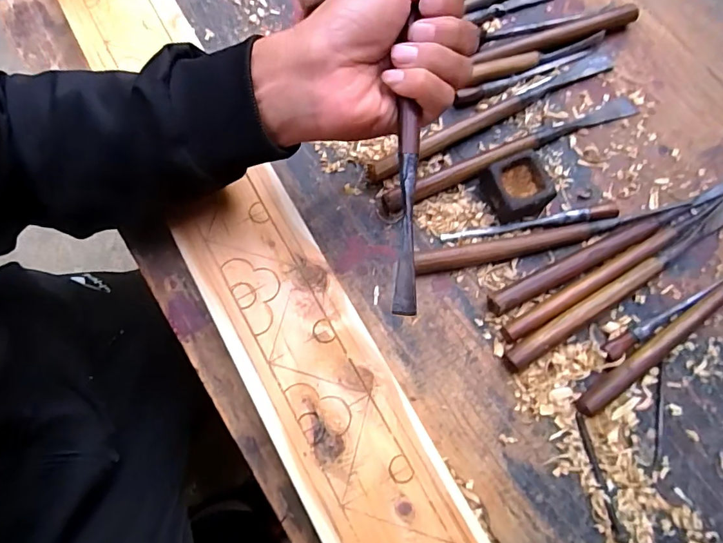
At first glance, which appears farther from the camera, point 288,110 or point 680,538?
point 680,538

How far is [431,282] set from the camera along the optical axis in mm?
395

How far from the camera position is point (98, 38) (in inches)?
17.15

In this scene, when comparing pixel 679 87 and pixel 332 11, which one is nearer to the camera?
pixel 332 11

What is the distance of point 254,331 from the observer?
0.350 metres

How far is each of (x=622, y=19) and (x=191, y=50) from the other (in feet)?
1.334

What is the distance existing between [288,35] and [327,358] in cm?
21.4

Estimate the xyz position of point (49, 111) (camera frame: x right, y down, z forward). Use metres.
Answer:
(-0.205, -0.105, 0.303)

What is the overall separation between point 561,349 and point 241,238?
0.271 meters

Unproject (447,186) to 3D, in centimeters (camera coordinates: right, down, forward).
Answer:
(7.5, -7.4, 41.1)

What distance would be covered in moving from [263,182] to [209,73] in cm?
10.0

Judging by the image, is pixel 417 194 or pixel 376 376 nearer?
pixel 376 376

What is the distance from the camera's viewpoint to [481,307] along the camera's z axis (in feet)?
1.273

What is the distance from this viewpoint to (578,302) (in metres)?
0.374

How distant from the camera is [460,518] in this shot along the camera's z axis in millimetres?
318

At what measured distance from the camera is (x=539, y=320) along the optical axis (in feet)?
1.228

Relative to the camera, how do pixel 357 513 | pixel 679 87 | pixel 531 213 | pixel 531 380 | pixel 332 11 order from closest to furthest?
pixel 332 11 → pixel 357 513 → pixel 531 380 → pixel 531 213 → pixel 679 87

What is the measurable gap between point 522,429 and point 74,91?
0.395 m

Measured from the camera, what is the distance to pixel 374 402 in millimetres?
337

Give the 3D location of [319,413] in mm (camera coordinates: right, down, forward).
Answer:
(-30, 102, 333)

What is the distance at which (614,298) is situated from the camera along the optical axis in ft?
1.242

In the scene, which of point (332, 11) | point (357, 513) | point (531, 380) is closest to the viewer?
point (332, 11)

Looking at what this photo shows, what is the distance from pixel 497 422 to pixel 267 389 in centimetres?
17.8
